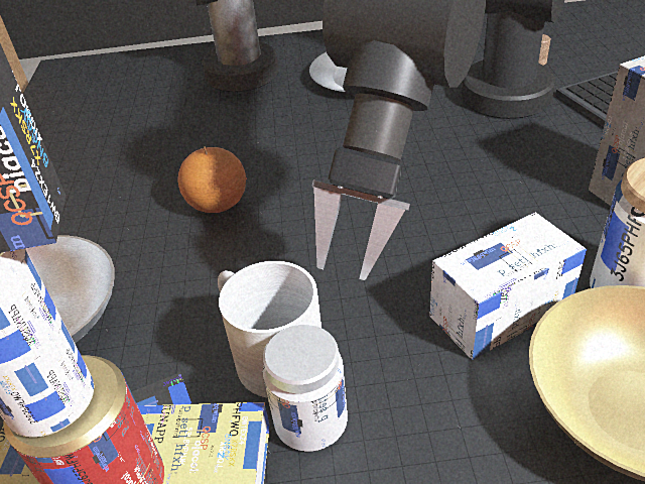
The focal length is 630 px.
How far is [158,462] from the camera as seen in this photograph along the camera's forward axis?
455 mm

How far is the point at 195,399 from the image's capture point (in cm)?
58.0

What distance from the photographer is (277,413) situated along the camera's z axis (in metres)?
0.506

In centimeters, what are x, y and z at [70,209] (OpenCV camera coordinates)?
(-32.2, -4.2, 81.4)

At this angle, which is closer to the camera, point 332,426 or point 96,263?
point 332,426

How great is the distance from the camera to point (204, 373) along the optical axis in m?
0.602

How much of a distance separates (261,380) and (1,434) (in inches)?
8.30

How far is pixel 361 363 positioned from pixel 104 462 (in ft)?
0.877

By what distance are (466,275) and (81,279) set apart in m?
0.412

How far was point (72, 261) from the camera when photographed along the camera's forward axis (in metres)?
0.701

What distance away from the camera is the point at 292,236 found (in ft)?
2.431

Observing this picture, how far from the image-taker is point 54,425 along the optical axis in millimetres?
369

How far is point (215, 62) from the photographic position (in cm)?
102.6

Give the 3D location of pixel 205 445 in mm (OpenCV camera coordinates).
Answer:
(-90, 156, 487)

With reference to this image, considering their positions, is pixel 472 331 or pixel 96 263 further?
pixel 96 263

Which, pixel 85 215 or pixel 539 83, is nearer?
pixel 85 215

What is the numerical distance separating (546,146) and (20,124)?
0.710 meters
